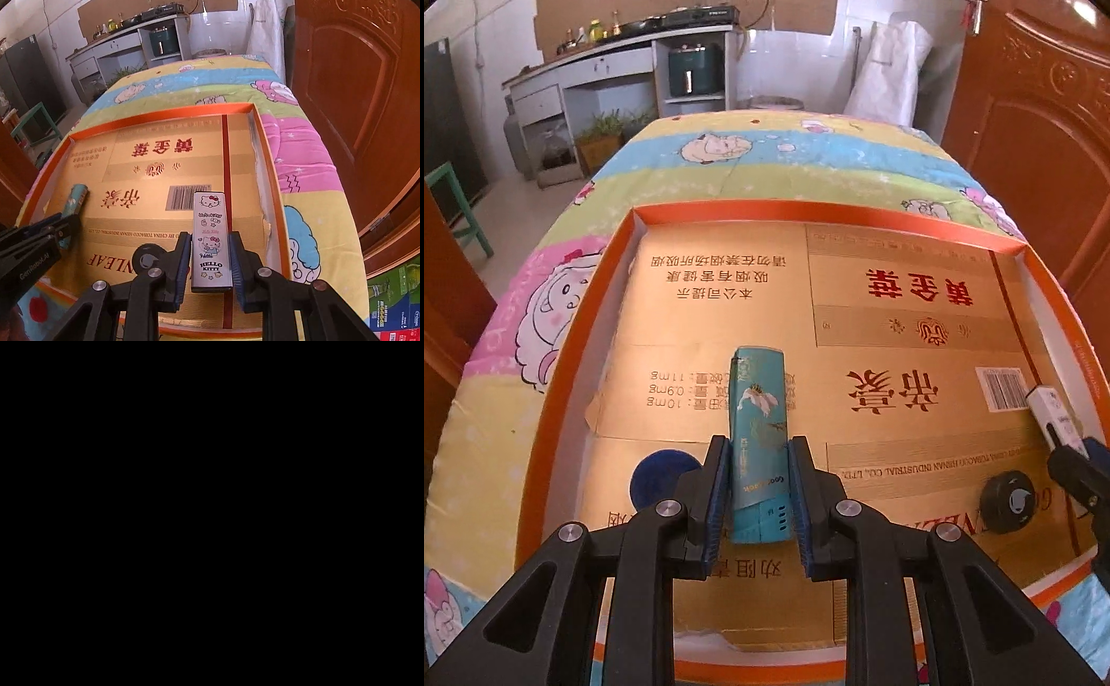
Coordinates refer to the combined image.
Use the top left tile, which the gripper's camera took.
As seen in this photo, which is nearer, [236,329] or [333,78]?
[236,329]

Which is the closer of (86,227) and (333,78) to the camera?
(86,227)

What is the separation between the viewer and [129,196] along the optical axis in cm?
17.5

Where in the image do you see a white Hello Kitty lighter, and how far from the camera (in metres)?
(211, 235), 0.118 metres

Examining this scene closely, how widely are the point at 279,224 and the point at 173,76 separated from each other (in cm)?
42.5

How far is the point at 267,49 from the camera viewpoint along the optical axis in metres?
1.054

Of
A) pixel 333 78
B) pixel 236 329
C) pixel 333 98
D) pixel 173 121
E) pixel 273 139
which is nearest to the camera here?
pixel 236 329

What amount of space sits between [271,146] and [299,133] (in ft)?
0.169

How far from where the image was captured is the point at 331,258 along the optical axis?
0.372 ft

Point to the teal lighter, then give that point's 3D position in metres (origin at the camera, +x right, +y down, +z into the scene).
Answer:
(76, 202), at (-0.152, 0.032, 0.167)

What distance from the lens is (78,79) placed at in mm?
1394

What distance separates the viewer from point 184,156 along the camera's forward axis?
199 mm

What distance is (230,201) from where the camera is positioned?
159 mm

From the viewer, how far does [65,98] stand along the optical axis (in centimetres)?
197.9

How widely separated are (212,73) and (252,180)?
32.9cm

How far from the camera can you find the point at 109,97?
0.423m

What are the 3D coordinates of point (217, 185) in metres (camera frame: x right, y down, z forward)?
(0.008, 0.015, 0.171)

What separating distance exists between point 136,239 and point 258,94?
0.282m

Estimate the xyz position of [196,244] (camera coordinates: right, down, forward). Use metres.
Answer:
(-0.009, 0.048, 0.114)
